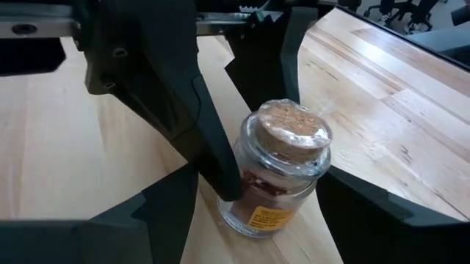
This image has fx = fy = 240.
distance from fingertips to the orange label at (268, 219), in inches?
0.8
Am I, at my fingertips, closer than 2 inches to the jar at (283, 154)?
Yes.
